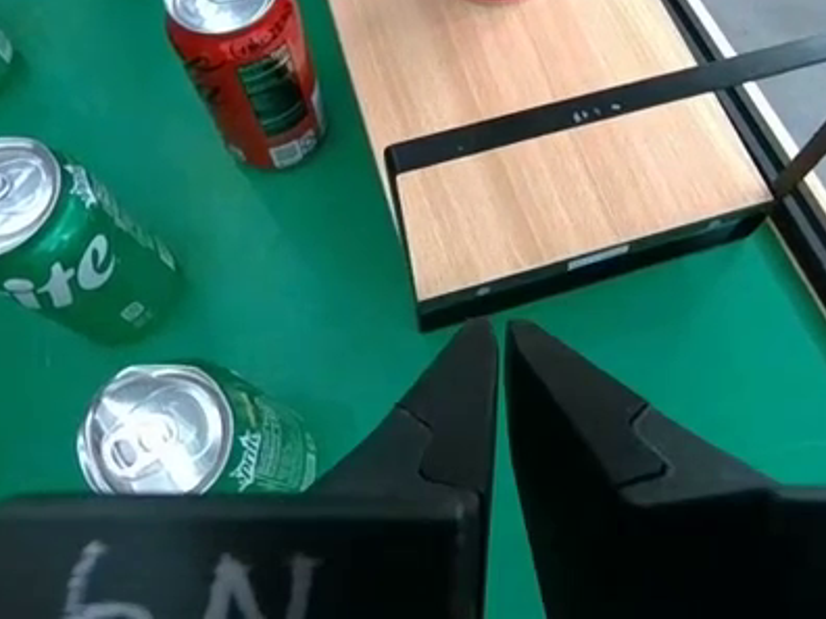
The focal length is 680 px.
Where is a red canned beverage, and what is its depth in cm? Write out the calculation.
Location: (230, 3)
Endpoints: (195, 84), (301, 31)
Size in the image = √((301 − 195)² + (84 − 31)²) = 119 px
Physical size ≈ 6.0 cm
Distance = focal length × physical size ÷ size in the image = 680 × 6.0 ÷ 119 = 34.3 cm
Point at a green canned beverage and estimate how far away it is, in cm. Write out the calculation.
Location: (36, 232)
Endpoints: (22, 305), (91, 177)
Size in the image = √((91 − 22)² + (305 − 177)²) = 145 px
Physical size ≈ 6.3 cm
Distance = focal length × physical size ÷ size in the image = 680 × 6.3 ÷ 145 = 29.5 cm
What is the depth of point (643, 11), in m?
0.407
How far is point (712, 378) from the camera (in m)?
0.361
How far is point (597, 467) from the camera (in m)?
0.064
